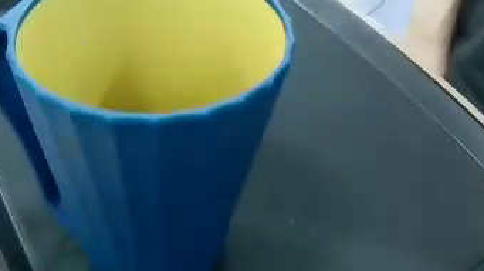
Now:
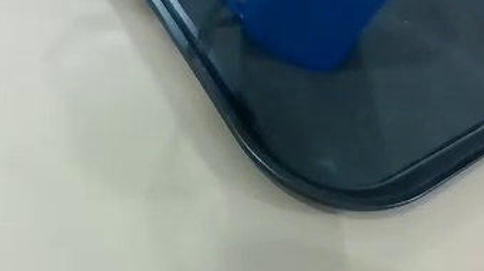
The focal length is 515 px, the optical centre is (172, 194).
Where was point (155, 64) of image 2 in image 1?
out of view
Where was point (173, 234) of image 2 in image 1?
out of view
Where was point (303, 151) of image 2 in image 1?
out of view
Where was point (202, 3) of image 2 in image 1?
[48, 234]
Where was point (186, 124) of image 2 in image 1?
out of view
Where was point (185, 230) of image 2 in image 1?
out of view
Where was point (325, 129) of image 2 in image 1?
out of view
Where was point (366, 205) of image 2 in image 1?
out of view
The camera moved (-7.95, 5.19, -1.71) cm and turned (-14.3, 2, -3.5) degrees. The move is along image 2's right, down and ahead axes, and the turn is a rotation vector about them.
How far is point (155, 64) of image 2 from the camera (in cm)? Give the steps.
Same point in image 1: out of view, so can't triangulate
Depth ≈ 23.4 cm
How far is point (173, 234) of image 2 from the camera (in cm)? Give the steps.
Same point in image 1: out of view, so can't triangulate
Depth ≈ 20.4 cm
